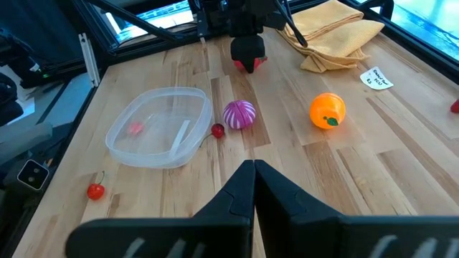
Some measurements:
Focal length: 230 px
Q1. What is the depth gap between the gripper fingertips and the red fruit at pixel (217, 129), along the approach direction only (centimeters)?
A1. 28.4cm

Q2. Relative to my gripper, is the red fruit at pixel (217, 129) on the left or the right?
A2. left

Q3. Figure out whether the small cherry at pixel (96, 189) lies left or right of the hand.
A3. left

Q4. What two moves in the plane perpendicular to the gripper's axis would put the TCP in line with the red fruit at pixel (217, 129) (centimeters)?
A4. 3.9cm left, 8.6cm down

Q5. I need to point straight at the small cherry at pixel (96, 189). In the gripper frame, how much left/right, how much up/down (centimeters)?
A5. 22.7cm left, 16.1cm down

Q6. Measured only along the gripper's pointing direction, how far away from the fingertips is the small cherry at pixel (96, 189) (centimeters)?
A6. 21.3cm

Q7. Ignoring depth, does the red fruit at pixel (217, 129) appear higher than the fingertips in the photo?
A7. yes

